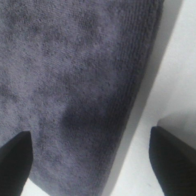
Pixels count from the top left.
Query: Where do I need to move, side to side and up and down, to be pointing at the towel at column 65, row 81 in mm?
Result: 16 mm left, 30 mm up.
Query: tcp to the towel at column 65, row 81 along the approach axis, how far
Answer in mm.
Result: 27 mm.
